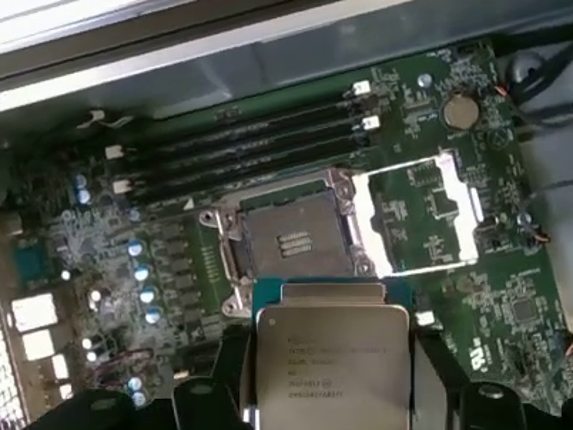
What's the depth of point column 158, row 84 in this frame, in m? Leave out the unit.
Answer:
0.27
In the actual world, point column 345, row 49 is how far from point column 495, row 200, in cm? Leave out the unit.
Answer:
13
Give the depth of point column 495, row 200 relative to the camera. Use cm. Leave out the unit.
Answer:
33
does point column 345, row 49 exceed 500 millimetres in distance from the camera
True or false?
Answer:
False.
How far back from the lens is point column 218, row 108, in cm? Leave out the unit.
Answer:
33
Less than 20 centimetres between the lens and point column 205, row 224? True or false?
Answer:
False.
